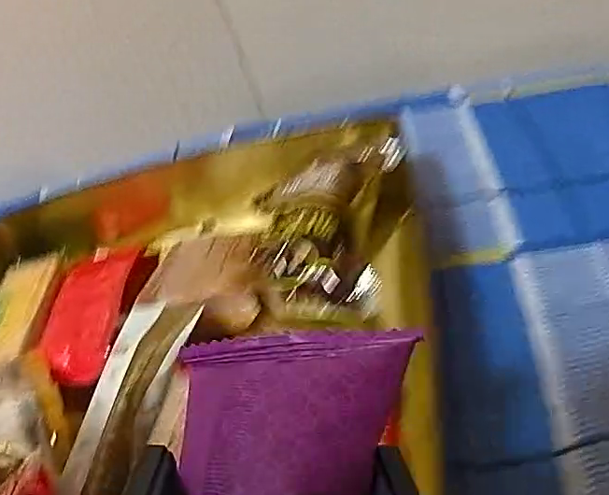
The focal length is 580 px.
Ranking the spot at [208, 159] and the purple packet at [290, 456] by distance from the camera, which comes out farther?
the spot at [208, 159]

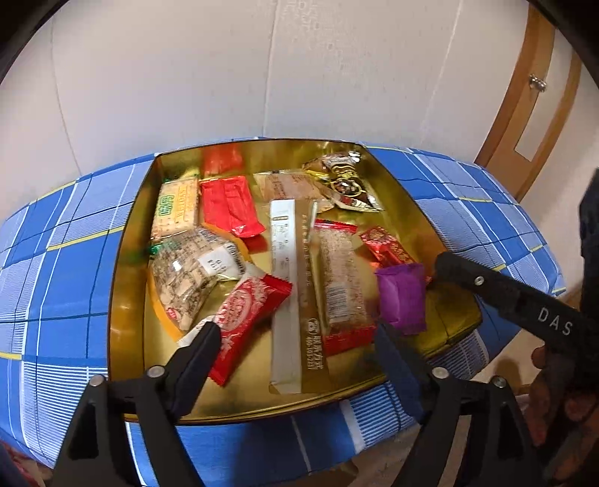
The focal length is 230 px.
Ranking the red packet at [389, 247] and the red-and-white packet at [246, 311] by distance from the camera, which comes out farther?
the red packet

